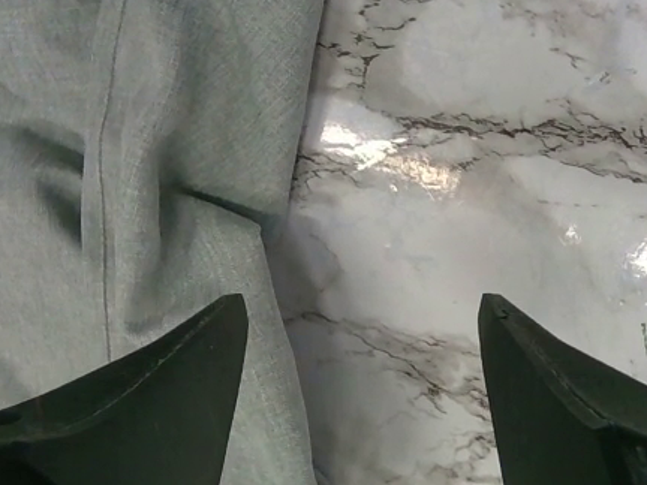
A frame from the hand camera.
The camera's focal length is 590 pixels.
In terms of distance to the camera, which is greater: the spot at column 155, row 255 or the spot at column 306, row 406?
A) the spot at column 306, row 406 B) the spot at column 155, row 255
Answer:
A)
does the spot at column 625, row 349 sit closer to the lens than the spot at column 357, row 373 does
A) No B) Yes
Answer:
B)
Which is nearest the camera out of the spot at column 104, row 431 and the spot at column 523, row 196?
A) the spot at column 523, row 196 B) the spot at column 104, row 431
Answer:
B)
